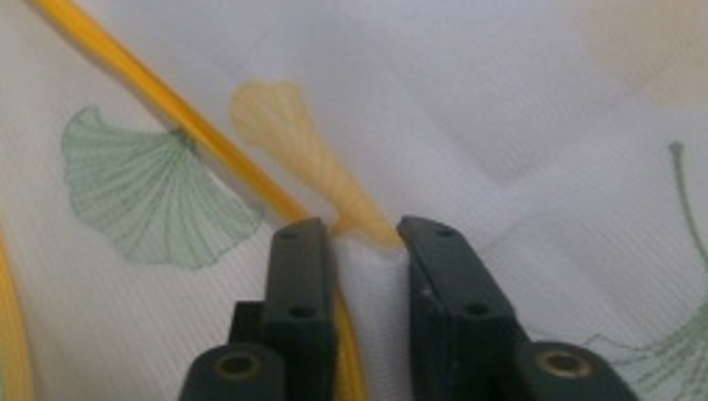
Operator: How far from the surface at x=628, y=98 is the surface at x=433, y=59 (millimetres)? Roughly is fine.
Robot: 42 mm
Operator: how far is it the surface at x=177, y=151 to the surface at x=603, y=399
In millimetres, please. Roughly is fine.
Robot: 88 mm
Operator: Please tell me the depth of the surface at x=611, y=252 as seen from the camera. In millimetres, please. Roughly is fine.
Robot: 117 mm
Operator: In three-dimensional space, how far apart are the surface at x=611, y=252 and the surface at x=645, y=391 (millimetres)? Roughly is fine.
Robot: 26 mm
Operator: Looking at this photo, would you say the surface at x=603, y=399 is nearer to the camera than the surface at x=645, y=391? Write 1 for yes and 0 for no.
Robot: 1
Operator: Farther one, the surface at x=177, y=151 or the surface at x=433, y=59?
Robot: the surface at x=433, y=59
